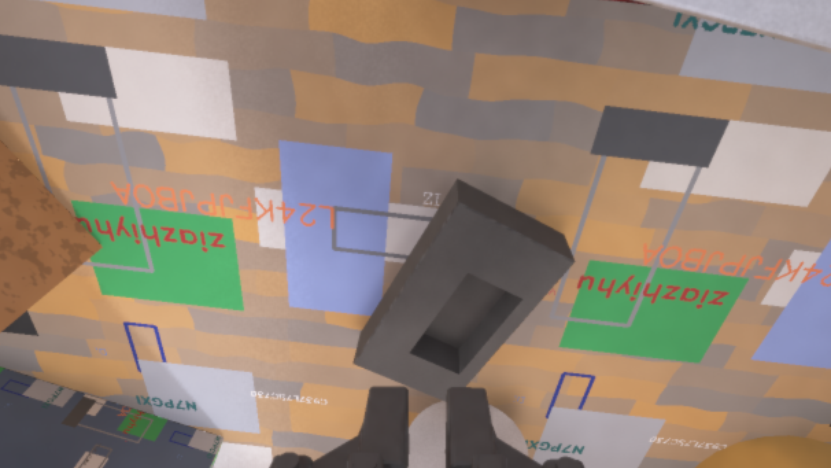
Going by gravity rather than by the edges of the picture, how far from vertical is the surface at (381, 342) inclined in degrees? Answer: 90°
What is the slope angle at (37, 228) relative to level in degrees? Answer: 90°
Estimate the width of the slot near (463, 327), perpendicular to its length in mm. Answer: 20 mm
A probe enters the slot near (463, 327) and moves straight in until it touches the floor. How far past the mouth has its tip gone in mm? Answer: 12 mm
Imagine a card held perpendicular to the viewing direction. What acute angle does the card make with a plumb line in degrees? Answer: 59°
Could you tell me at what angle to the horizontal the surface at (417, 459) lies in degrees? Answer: 90°
